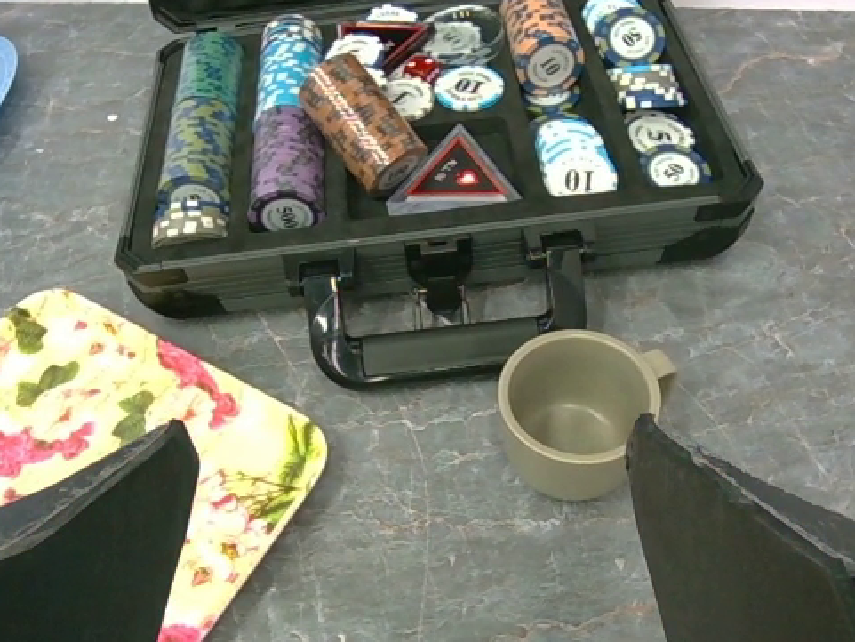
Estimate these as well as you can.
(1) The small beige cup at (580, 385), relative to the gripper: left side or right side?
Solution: Right
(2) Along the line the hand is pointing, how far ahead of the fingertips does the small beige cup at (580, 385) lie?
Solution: Around 13.1 centimeters
